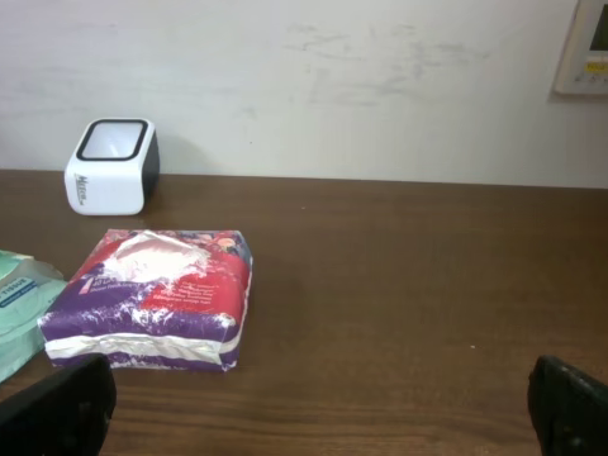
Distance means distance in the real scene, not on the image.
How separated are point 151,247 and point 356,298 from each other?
0.19 meters

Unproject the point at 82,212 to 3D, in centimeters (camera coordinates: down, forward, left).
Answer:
(-1.9, 50.9, 27.0)

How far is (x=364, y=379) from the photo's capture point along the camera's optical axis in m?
0.30

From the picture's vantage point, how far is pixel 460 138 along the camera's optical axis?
23.56 inches

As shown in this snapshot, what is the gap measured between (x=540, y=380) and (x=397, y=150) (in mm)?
550

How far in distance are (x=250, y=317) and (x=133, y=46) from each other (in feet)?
1.36

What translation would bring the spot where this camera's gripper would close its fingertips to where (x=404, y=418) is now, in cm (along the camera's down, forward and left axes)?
(9.4, 17.9, -6.5)

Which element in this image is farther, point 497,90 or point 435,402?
point 497,90

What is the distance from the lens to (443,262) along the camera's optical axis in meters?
0.44

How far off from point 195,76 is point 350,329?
1.354 ft

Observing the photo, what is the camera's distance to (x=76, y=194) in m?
0.50

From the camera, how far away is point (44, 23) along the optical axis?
0.54m

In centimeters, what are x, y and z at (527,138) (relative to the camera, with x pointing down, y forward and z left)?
(-13.2, 59.5, -33.1)

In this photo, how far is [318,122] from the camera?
0.59 m

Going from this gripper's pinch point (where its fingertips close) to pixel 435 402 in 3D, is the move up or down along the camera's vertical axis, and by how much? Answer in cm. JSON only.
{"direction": "down", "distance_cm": 8.8}

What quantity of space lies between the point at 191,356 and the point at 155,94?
1.377 feet

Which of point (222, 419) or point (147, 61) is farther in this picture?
point (147, 61)

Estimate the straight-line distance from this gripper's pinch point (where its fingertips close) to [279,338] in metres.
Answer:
0.25

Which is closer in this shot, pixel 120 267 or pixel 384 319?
pixel 120 267

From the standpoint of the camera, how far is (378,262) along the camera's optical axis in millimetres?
436

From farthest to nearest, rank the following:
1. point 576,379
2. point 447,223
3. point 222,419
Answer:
point 447,223 > point 222,419 > point 576,379

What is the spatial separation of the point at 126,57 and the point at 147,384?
1.474 ft

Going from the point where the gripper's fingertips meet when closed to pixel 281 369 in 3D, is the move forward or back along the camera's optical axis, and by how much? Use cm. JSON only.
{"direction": "forward", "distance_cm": 21.5}

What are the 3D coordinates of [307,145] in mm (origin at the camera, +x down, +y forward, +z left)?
(-123, 610, -5)

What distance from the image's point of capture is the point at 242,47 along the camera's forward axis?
54.7cm

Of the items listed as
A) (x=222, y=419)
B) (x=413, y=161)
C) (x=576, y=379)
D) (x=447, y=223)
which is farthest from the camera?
(x=413, y=161)

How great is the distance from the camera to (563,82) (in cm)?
55.3
